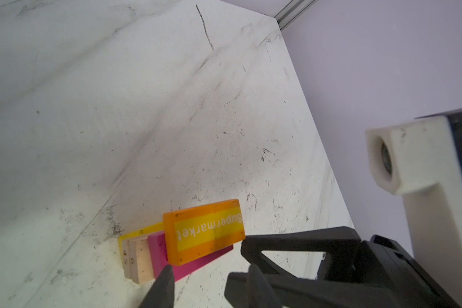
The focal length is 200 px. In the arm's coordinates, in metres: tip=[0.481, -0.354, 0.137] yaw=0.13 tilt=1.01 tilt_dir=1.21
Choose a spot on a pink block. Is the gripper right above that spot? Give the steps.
Pink block: at (157, 240)
Going straight down, the gripper lands at: (133, 264)
Error right in the image ≈ -0.010 m, after correcting for the viewing angle (in raw pixels, the point is right of the landing spot)
Error up in the image ≈ 0.016 m
Image right, in the arm's axes = (cos(yaw), sin(yaw)) = (cos(0.13), sin(0.13)) = (0.992, 0.130)
Image up, in the arm's axes = (-sin(yaw), cos(yaw)) = (-0.130, 0.992)
Move = error right * image right + error up * image up = -0.010 * (0.992, 0.130) + 0.016 * (-0.130, 0.992) = (-0.012, 0.015) m
Goal = tip + move = (0.481, -0.354) + (-0.012, 0.015) = (0.469, -0.339) m
Length of the move = sqrt((-0.012)^2 + 0.015^2) = 0.019 m
Lined up (within 0.02 m)? 0.019 < 0.02, so yes
